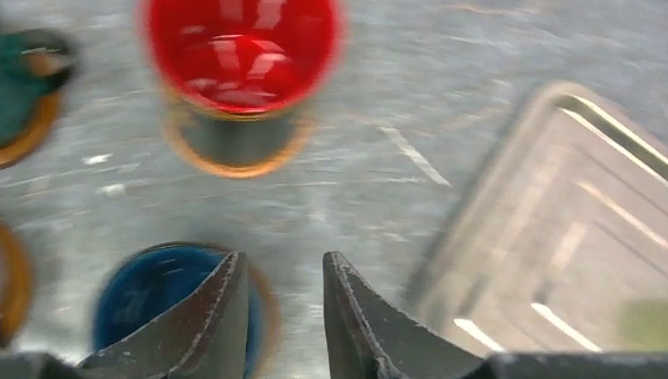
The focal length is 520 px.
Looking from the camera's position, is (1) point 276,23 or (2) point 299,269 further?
(2) point 299,269

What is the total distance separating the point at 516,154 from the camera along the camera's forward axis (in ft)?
1.359

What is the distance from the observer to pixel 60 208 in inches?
13.26

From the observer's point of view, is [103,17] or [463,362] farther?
[103,17]

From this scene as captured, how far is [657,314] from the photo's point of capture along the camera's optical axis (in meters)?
0.416

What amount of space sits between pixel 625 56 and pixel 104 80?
426mm

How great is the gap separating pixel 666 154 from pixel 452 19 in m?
0.204

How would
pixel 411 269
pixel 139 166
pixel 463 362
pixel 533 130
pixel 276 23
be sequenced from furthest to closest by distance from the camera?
pixel 533 130 → pixel 411 269 → pixel 139 166 → pixel 276 23 → pixel 463 362

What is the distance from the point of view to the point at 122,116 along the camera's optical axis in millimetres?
359

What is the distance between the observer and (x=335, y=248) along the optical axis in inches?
14.65

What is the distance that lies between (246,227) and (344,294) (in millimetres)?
262

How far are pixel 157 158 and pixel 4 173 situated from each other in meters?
0.103

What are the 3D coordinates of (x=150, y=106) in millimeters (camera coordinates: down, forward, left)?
(-60, 365, 133)

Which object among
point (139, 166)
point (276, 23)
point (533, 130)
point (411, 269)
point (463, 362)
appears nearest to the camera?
point (463, 362)

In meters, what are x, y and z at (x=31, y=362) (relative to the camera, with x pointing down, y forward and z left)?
(0.011, 0.032, 0.020)

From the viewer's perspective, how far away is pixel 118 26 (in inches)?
14.68

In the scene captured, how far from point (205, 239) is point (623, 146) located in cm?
34.2

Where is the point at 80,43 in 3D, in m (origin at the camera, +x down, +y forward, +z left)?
(-0.106, 0.364, 0.184)

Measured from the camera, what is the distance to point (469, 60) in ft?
1.411

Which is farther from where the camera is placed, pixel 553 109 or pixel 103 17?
pixel 553 109

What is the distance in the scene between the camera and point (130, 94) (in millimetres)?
364

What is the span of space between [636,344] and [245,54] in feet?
1.183

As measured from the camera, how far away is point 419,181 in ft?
1.303
